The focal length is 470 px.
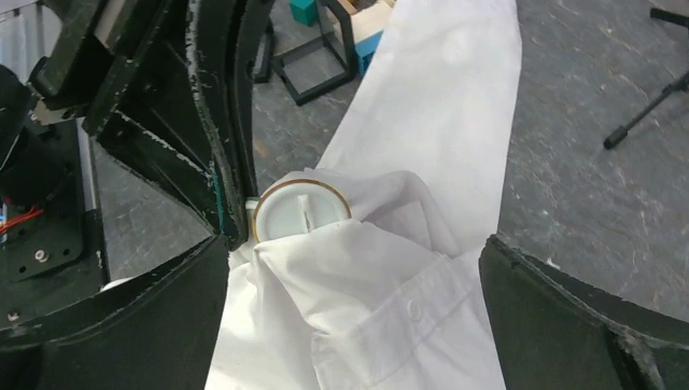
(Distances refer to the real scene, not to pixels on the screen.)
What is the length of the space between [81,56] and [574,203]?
370 millimetres

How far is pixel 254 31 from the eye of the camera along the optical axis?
0.201 metres

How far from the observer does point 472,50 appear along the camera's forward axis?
1.599 ft

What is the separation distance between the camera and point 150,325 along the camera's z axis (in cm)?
9.4

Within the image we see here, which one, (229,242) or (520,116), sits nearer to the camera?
(229,242)

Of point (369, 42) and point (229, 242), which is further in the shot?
point (369, 42)

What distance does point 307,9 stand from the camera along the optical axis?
523 mm

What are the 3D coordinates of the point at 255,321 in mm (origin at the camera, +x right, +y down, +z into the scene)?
(-42, 60, 224)

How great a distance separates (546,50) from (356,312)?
391 mm

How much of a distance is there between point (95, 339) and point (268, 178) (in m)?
0.374

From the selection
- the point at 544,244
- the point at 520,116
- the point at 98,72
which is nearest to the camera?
the point at 98,72

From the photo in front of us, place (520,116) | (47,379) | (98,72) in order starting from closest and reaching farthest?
1. (47,379)
2. (98,72)
3. (520,116)

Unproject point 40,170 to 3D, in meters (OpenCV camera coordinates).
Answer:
(-0.276, -0.022, 0.428)

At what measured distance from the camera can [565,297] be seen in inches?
3.58

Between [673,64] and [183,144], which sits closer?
[183,144]

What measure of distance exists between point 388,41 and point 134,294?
0.427m

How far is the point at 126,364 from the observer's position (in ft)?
0.278

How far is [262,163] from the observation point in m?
0.456

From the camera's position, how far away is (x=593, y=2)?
50.1cm

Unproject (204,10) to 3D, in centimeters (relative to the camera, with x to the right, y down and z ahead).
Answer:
(-5.1, -6.7, 17.0)

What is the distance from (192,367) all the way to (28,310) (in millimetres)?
375

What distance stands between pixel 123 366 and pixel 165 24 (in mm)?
136

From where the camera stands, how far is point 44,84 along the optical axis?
7.46 inches
